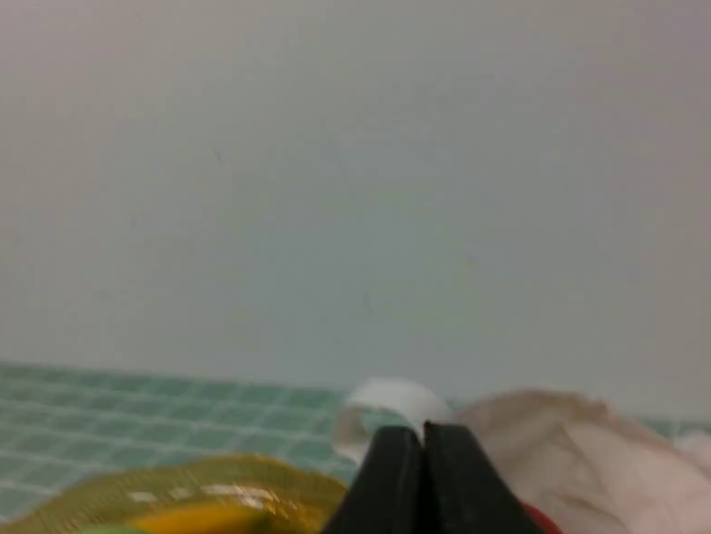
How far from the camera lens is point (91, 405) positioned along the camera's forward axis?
0.685 metres

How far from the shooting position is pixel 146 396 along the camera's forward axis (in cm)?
69.9

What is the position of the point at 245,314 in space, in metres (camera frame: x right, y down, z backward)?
(-0.091, 0.040, -0.692)

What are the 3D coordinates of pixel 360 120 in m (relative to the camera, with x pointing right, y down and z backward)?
(0.004, -0.105, -0.596)

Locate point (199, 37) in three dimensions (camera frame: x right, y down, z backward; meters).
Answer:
(-0.111, -0.165, -0.599)

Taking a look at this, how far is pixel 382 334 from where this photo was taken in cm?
66.4

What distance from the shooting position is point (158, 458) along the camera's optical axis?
60.2 centimetres

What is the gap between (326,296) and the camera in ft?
2.182

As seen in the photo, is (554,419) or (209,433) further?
(209,433)

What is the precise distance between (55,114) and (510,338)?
0.396 metres

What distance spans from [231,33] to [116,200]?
0.177 meters

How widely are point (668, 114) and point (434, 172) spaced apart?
163mm

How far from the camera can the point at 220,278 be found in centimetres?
69.0

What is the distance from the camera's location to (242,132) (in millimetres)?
623

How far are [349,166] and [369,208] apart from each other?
3.6 cm

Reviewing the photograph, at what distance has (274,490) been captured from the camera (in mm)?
487

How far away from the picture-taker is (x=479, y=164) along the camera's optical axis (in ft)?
1.927

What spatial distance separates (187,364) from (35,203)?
18.5 centimetres

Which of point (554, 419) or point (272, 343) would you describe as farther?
point (272, 343)

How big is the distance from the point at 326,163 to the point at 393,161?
0.168ft

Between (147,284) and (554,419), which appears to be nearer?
(554,419)
